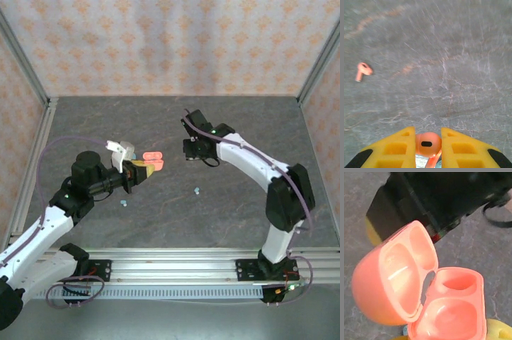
What's the distance to the point at (358, 332) from the camera position, in mm?

355 mm

Give an estimate of the distance between the point at (479, 221) and the salmon-pink charging case at (452, 308). Report lengths in mm.

567 mm

Judge whether the salmon-pink charging case at (452, 308) lies more than 41 mm away from the camera. (Y/N)

Y

Let me know the depth of the point at (426, 256). Report lengths in mm.

113 mm

distance from camera to the point at (466, 256), in mm?

536 mm

Where along the depth axis is the point at (479, 221), counting from the camera, in mm?

636 mm

